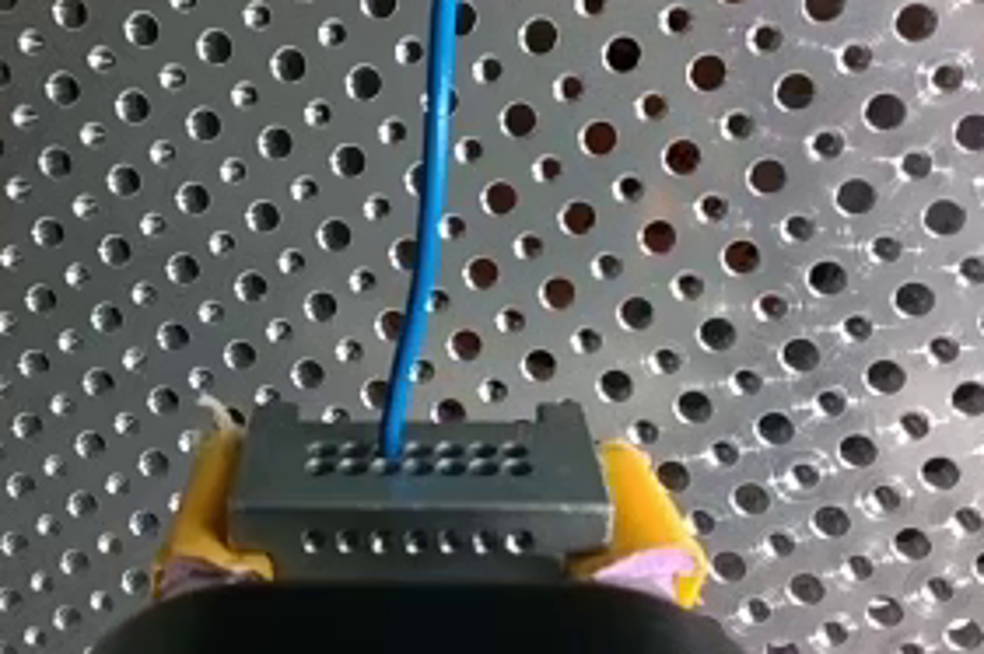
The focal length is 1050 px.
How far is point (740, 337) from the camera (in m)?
0.262
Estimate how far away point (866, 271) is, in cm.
25.1
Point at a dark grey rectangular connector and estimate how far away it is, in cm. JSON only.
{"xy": [474, 508], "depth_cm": 11.2}
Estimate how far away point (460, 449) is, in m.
0.121
